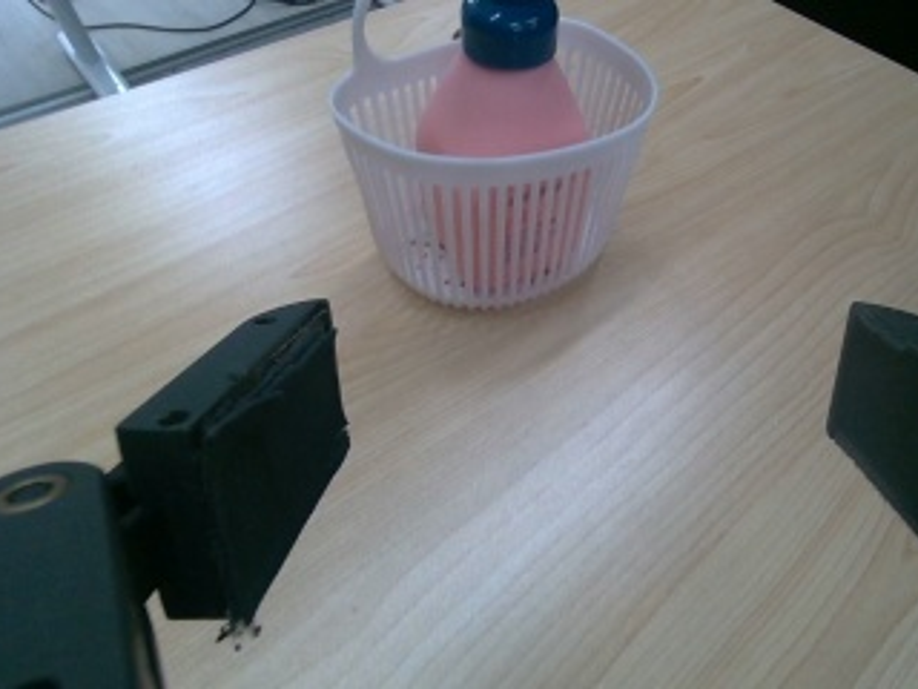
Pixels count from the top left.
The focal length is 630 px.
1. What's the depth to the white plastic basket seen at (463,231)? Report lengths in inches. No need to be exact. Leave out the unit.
10
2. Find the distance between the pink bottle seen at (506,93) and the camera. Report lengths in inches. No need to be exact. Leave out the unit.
10
